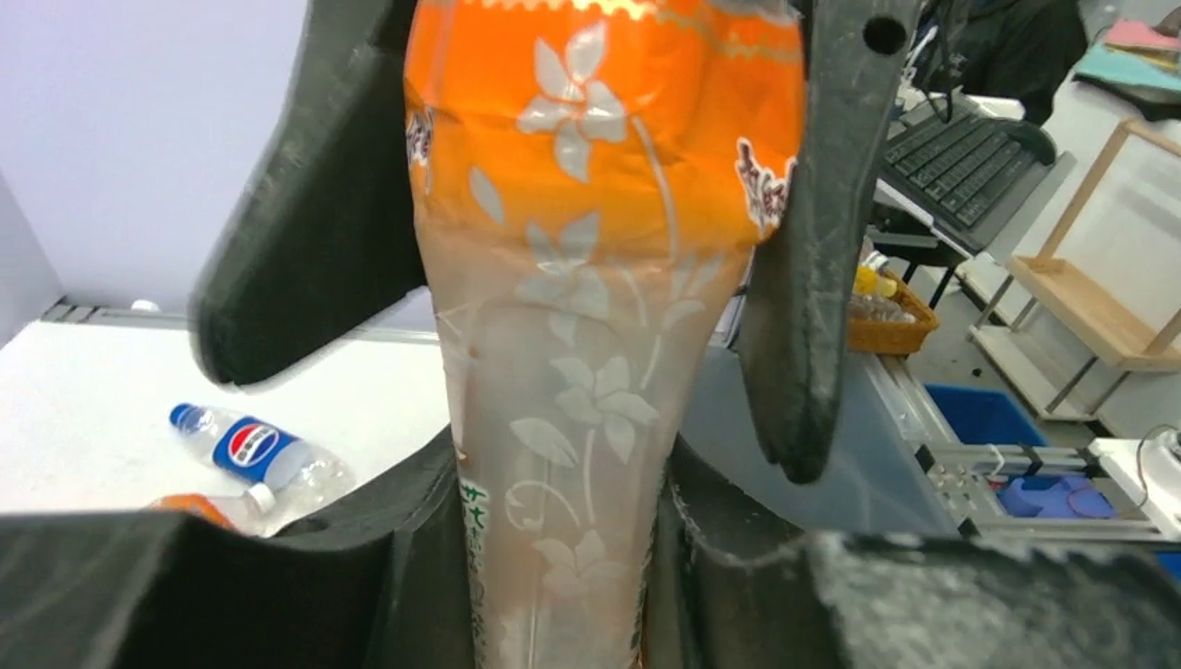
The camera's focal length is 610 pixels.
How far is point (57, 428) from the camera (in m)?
0.707
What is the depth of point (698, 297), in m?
0.075
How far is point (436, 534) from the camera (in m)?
0.069
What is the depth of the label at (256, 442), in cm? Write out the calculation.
Actual size ≈ 6.2 cm
Endpoints: (240, 475), (266, 424)
Size in pixels = √((266 - 240)² + (475 - 424)²) = 57 px
Distance = focal length · actual size / size in pixels = 610 · 6.2 / 57 = 66.4 cm
